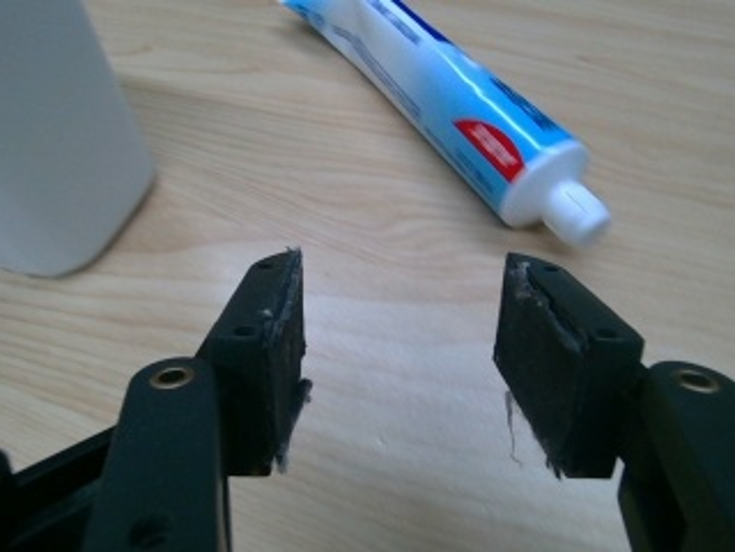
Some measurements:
Operator: what is distance of the toothpaste tube at (451, 113) to the camera
Measure in cm.
Robot: 18.9 centimetres.
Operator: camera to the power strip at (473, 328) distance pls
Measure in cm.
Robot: Not in the image.
Operator: Would you say the spot at pixel (568, 178) or the spot at pixel (265, 520) is farther from the camera?
Robot: The spot at pixel (568, 178).
Operator: So how far away from us is the spot at pixel (83, 157) in this picture, in cm?
Robot: 16.4 centimetres.
